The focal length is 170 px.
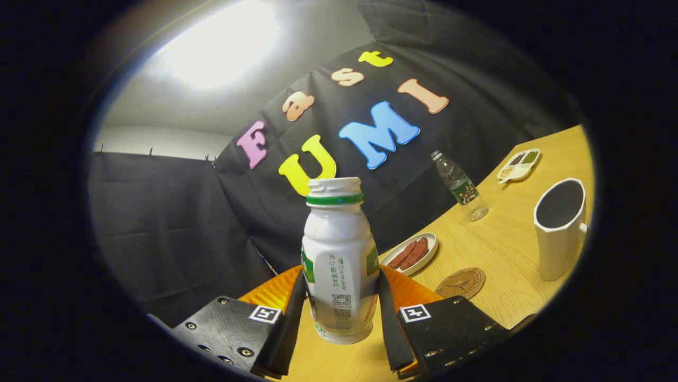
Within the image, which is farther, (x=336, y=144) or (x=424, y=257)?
(x=336, y=144)

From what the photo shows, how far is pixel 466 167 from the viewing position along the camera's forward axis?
646 mm

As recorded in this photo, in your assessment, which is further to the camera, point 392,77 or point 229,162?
point 229,162

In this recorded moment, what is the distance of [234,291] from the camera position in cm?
59.7

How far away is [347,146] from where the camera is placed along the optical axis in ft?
2.672

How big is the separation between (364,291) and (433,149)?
30.93 inches

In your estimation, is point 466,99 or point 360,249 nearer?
point 360,249

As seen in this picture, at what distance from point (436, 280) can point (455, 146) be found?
0.713m

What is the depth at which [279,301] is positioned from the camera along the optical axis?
3.07 inches

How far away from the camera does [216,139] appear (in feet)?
5.023

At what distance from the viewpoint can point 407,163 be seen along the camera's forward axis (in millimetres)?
729

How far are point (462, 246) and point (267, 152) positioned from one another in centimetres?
107.3

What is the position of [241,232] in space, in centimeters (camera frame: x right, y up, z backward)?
(-60.7, -23.4, -89.0)

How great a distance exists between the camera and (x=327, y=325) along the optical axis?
102 mm

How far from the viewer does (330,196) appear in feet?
0.320

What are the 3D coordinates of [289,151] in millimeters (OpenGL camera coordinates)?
(-304, 299, -917)

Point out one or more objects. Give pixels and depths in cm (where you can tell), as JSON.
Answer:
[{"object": "cup", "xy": [560, 228]}, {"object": "table", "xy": [503, 250]}, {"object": "coaster", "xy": [461, 283], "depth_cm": 17.8}, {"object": "divided white tray", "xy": [519, 166]}, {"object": "small oval dish", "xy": [411, 253], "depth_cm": 37.6}, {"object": "clear plastic water bottle", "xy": [459, 185]}]

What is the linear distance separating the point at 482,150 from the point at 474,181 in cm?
19.0
